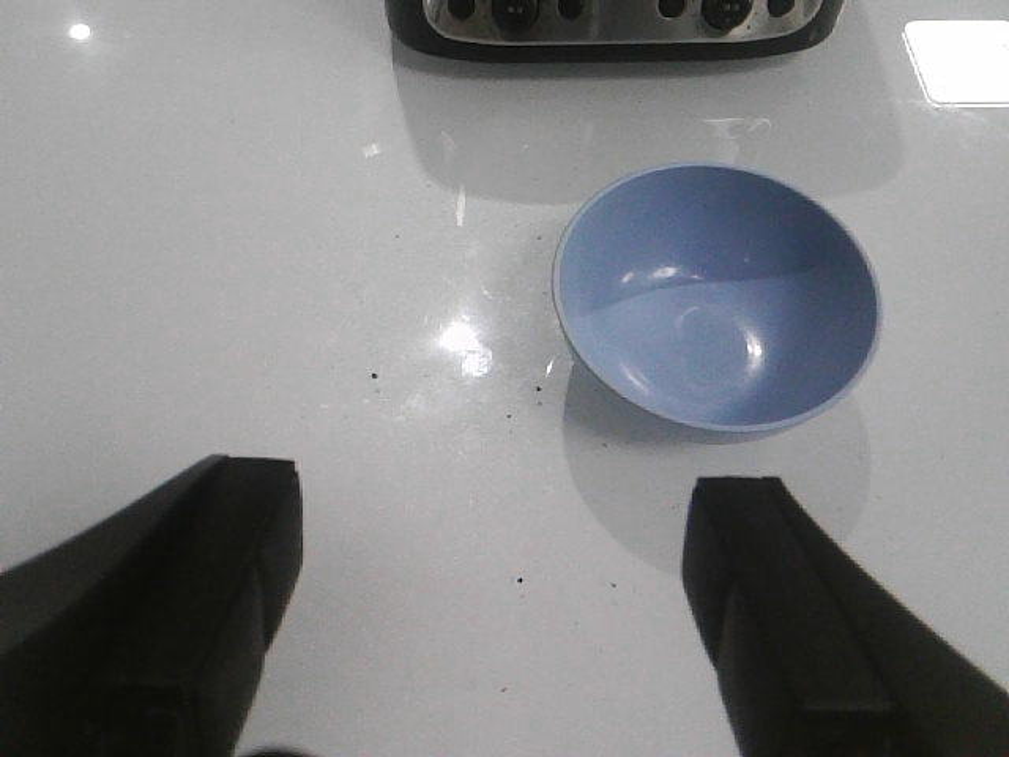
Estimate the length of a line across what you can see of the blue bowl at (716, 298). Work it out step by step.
True size ≈ 13.2 cm
Edges: (559, 246), (872, 350)
Apparent size = √((872 − 559)² + (350 − 246)²) = 330 px
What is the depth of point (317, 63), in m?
0.474
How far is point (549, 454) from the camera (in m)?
0.344
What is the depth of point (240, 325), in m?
0.380
